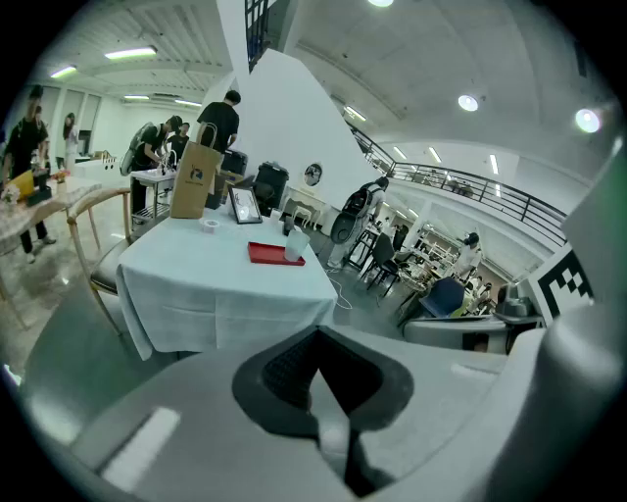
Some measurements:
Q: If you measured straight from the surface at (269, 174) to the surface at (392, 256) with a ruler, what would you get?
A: 2.39 m or so.
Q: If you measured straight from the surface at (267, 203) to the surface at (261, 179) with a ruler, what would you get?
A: 0.44 m or so.
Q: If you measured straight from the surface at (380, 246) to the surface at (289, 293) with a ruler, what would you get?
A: 1.87 m or so.
